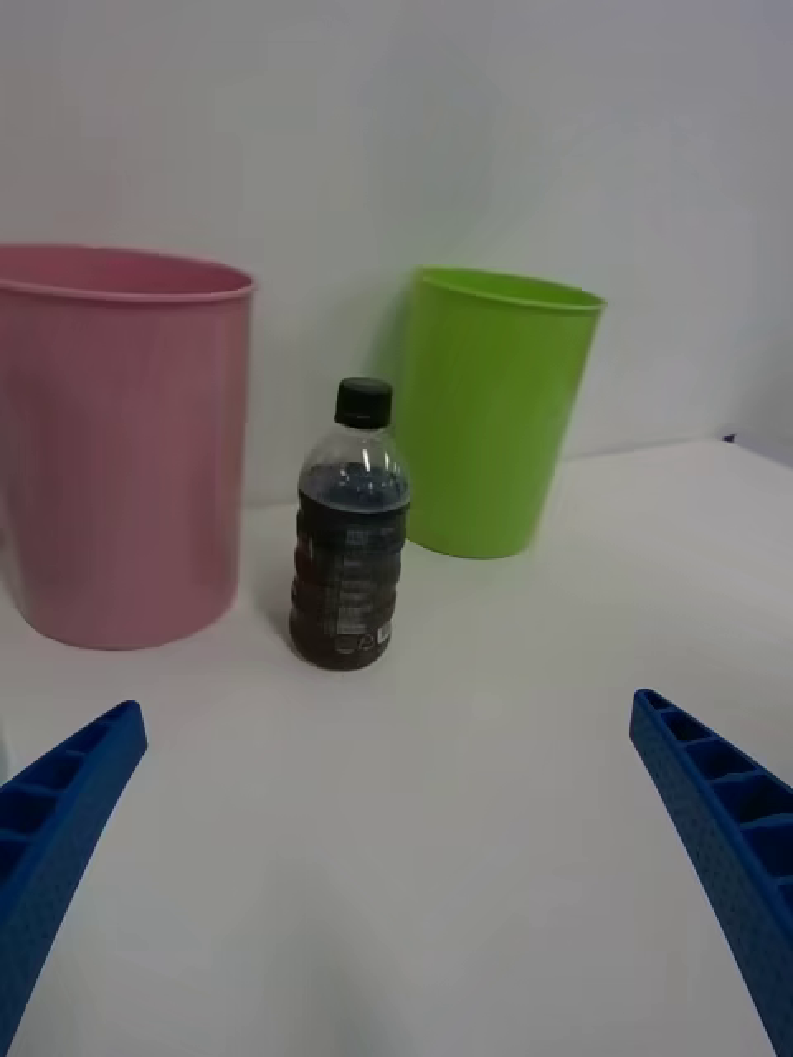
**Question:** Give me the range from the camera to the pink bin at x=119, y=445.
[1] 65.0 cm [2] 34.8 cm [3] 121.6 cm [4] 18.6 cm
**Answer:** [2]

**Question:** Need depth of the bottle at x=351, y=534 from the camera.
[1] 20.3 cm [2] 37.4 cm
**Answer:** [2]

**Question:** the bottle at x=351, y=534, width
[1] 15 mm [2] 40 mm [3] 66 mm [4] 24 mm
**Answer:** [3]

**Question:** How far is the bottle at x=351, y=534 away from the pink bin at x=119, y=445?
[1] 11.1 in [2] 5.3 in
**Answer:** [2]

